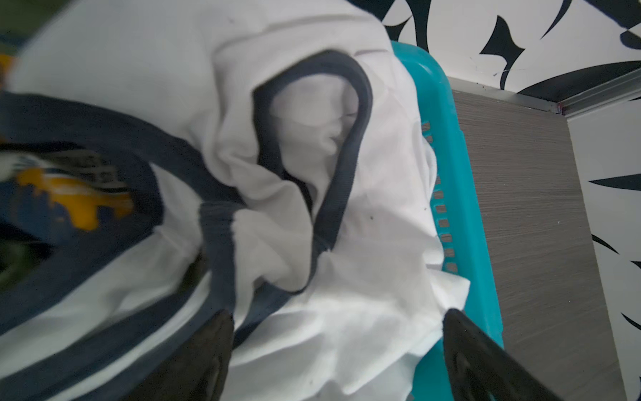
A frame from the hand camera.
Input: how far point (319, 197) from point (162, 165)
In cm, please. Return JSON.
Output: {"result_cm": 7.8}
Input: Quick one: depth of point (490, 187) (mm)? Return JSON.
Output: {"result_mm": 351}
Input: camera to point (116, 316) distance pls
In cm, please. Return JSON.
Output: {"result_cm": 11.6}
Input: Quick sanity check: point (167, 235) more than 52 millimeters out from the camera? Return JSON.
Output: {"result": true}
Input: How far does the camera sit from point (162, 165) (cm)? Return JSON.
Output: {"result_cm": 11.4}
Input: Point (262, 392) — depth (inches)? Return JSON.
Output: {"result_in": 4.9}
